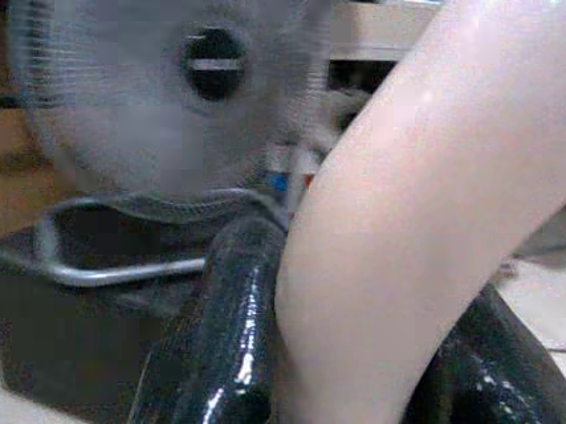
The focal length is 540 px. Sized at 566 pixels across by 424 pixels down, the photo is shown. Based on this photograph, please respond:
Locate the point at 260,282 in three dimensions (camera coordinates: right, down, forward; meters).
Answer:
(-0.003, 0.009, 0.067)

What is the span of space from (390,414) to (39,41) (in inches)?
26.01

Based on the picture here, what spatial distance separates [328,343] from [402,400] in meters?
0.012

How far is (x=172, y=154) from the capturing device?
0.732m

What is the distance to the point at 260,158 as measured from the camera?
81.3 cm

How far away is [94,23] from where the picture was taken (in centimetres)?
63.0

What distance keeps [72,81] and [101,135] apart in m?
0.075

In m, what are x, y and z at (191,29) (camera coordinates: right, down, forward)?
(-0.115, -0.230, 0.675)

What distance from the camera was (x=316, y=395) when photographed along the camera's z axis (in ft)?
0.209

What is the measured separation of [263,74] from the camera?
74.7 centimetres

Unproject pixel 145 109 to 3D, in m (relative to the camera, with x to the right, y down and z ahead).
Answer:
(-0.176, -0.132, 0.687)

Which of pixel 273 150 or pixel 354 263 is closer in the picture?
pixel 354 263

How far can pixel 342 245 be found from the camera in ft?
0.192

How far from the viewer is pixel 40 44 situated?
0.616 metres

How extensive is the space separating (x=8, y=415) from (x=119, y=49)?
645 millimetres

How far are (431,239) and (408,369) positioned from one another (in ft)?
0.051

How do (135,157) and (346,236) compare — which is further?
(135,157)

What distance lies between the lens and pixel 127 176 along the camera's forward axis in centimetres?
72.4

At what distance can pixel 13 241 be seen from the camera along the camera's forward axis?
83.7 centimetres

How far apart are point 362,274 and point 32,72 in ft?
2.175

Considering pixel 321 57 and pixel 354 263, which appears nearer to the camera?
pixel 354 263
